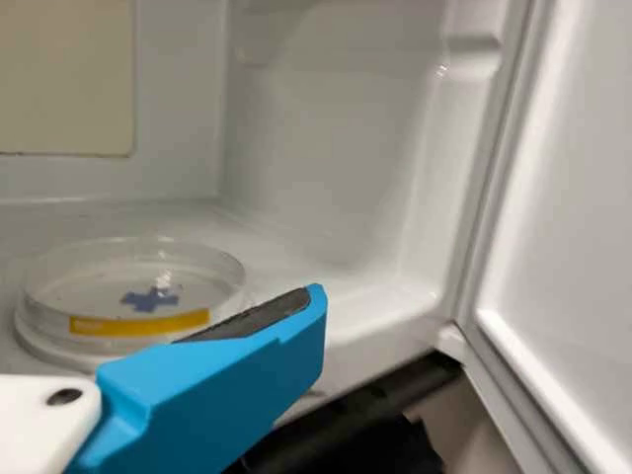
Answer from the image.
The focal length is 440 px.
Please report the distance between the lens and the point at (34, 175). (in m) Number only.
0.334
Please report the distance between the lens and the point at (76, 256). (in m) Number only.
0.219
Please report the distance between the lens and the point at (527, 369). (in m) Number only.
0.184
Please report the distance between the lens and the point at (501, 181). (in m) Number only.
0.225
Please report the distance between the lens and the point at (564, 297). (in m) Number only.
0.185
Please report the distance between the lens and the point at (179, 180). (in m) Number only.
0.404
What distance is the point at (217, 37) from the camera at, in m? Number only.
0.385
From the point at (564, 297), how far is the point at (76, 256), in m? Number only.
0.223
